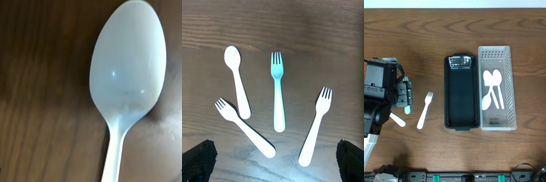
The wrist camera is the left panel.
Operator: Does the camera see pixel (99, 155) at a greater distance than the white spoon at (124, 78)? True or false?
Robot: True.
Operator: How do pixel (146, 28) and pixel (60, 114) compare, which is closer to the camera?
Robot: It's pixel (146, 28).
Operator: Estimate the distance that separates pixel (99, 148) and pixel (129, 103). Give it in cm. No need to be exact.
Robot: That's roughly 4 cm.
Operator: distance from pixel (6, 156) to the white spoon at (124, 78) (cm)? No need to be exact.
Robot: The distance is about 9 cm.
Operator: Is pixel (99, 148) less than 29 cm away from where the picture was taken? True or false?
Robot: True.
